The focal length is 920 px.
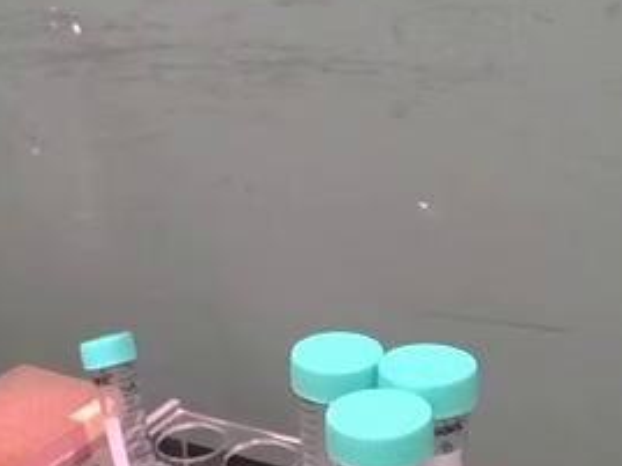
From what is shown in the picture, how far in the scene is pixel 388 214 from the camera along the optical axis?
2.354ft

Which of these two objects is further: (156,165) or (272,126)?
(156,165)

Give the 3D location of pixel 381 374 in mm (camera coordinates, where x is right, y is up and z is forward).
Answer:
(24, -49, 313)

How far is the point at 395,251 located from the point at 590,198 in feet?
0.51

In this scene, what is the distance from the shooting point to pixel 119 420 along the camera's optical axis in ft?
1.15

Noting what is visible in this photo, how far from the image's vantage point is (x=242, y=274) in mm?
807

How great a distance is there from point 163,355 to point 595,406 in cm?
41.2

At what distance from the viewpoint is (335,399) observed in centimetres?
31.6

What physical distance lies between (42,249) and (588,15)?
1.879 feet

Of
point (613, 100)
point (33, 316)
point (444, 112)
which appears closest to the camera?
point (613, 100)

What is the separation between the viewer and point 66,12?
0.81 meters

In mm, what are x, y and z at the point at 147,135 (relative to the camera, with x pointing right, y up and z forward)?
(-144, 84, 808)

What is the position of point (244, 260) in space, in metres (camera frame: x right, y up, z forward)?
(-0.058, -0.025, 0.800)

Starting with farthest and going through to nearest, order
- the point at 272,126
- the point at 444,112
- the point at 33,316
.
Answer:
the point at 33,316
the point at 272,126
the point at 444,112

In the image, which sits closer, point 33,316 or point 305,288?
point 305,288

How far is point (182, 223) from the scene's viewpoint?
0.82 metres

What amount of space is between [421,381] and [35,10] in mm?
643

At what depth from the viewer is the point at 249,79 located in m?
0.74

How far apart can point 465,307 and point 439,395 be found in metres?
0.42

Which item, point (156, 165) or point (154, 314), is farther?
point (154, 314)

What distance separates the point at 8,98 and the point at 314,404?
2.154 ft

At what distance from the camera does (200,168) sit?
2.602 ft

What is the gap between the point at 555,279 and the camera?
668 mm
